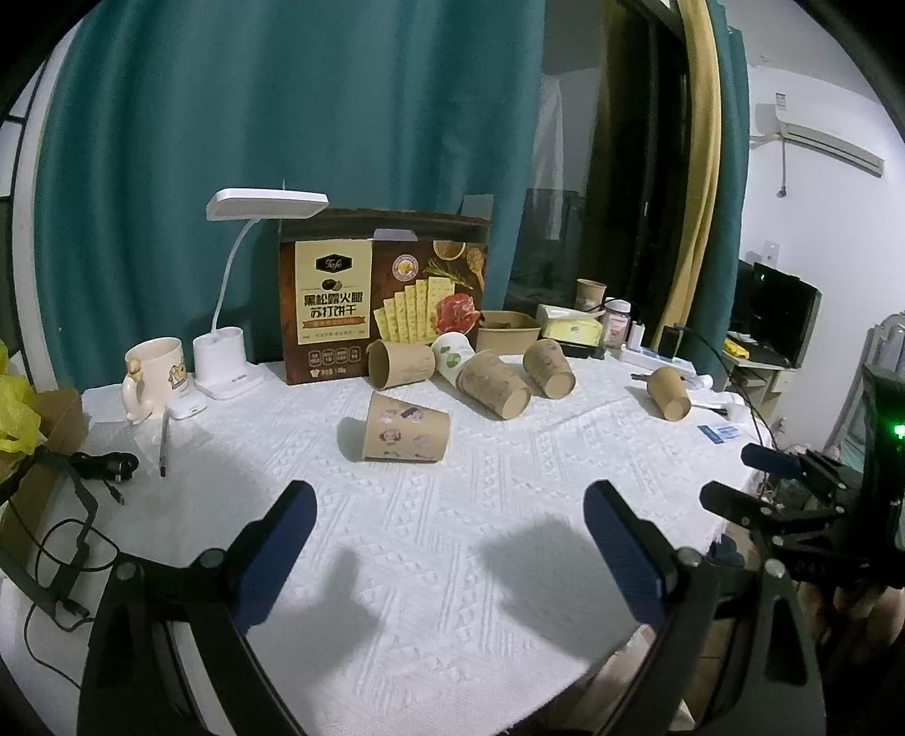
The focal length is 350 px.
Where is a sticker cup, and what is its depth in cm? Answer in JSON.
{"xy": [400, 430], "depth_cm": 34.1}
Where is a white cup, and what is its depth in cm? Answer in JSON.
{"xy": [453, 351], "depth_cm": 52.6}
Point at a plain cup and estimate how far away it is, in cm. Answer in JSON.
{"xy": [544, 361], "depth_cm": 53.8}
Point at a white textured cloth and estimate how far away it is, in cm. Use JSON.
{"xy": [447, 594], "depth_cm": 23.6}
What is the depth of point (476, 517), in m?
0.313
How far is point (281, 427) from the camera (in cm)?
39.7
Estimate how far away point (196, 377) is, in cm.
43.5
